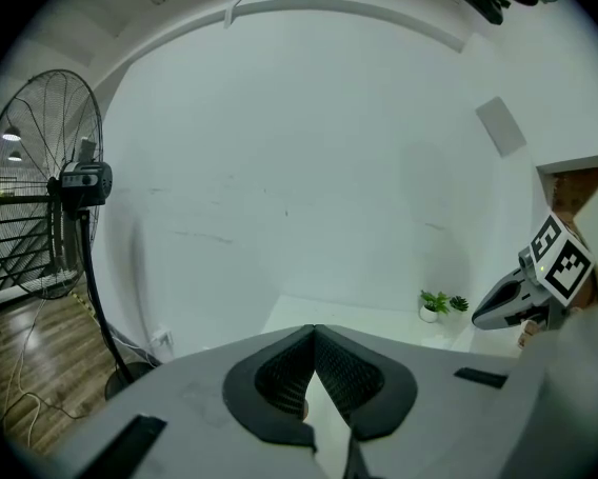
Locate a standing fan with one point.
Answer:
[70,188]

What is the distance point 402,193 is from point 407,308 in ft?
1.237

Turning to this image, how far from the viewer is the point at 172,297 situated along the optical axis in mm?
532

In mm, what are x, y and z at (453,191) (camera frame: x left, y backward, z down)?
(-506, -384, -170)

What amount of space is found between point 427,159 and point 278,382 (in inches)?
24.58

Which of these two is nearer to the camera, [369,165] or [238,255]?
[369,165]

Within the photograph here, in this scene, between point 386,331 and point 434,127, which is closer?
point 386,331

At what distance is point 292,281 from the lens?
470 millimetres

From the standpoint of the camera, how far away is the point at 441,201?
1.293ft

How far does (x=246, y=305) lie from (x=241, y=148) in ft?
1.656

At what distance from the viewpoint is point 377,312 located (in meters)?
0.424

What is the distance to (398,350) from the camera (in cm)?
6.3

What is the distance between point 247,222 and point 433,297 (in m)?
0.615

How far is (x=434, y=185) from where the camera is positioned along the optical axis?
394 millimetres

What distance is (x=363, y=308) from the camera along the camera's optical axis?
438 millimetres

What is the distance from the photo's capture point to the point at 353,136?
412mm

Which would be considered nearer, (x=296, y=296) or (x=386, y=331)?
(x=386, y=331)

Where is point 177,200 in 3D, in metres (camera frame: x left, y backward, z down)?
(0.434, -0.491, -0.143)
